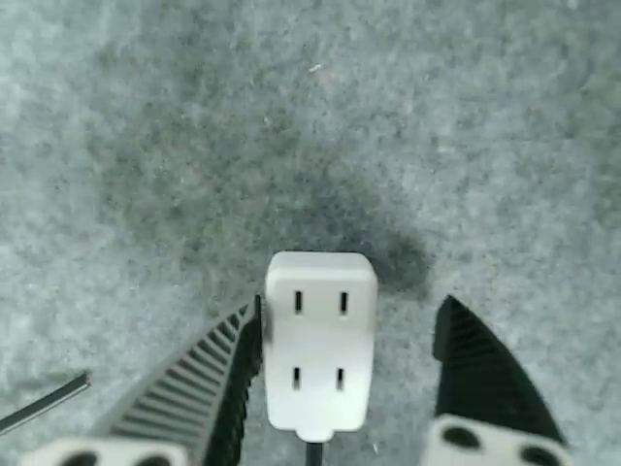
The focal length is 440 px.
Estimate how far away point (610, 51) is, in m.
0.113
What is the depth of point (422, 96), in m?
0.121
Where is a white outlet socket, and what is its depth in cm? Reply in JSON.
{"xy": [321, 339], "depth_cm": 11.4}
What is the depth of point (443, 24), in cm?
11.7
